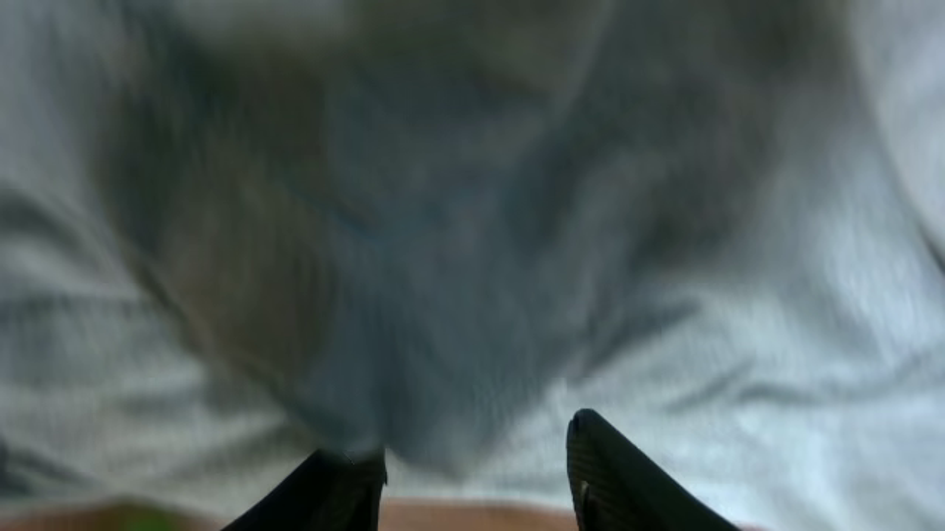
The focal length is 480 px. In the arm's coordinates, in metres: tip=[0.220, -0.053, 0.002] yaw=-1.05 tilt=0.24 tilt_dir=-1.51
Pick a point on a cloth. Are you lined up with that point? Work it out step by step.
Cloth: pixel (445, 221)
Going straight down, the gripper lands at: (458, 383)
Error right in the image ≈ -0.002 m
Error up in the image ≈ 0.040 m
Image right, in the arm's axes = (cos(yaw), sin(yaw)) = (cos(-1.05), sin(-1.05)) = (0.498, -0.867)
Image up, in the arm's axes = (-sin(yaw), cos(yaw)) = (0.867, 0.498)
Move = error right × image right + error up × image up = -0.002 × (0.498, -0.867) + 0.040 × (0.867, 0.498) = (0.034, 0.022) m
Target = tip + move = (0.220, -0.053) + (0.034, 0.022) = (0.254, -0.031) m
Distance to move = √(0.034² + 0.022²) = 0.040 m
Lined up (within 0.02 m)? 0.040 ≥ 0.02, so no
